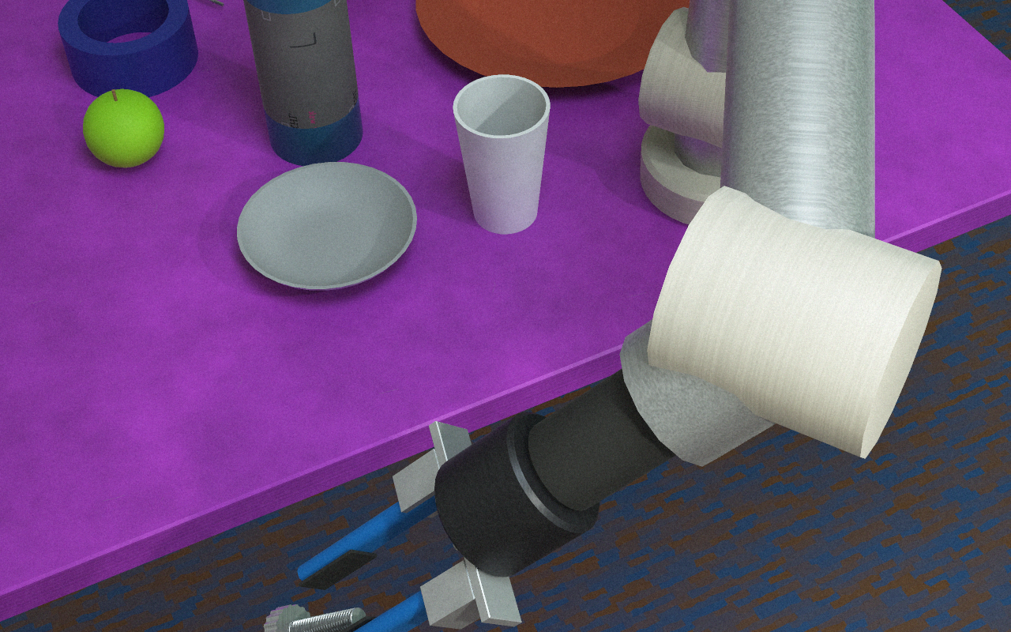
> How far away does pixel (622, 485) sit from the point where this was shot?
28.2in.
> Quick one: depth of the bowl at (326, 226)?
46.7in.
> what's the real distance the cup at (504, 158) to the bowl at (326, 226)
6.4in.
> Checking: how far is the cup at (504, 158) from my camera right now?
43.8in.
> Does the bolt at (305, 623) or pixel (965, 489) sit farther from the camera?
Pixel (965, 489).
